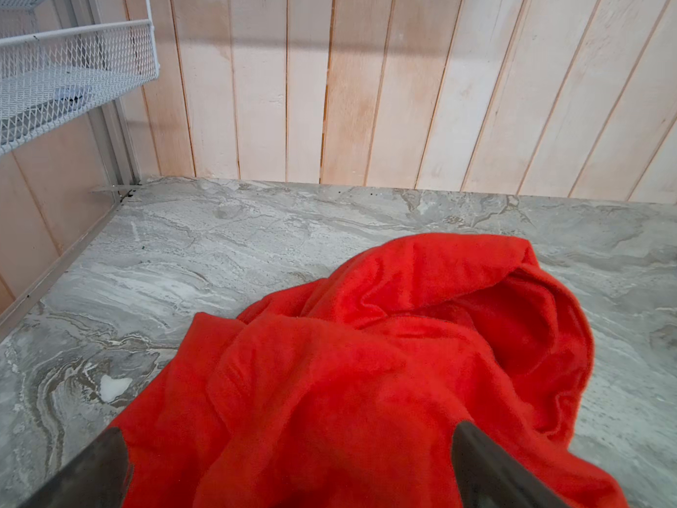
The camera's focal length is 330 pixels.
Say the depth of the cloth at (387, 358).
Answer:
The cloth at (387, 358) sits about 13.6 cm away.
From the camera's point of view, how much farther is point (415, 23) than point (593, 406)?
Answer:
Something like 13.5 cm.
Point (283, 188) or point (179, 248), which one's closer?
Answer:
point (179, 248)
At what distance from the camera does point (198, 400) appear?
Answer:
The depth is 15.7 cm.
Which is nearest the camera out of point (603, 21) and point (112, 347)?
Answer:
The nearer one is point (112, 347).
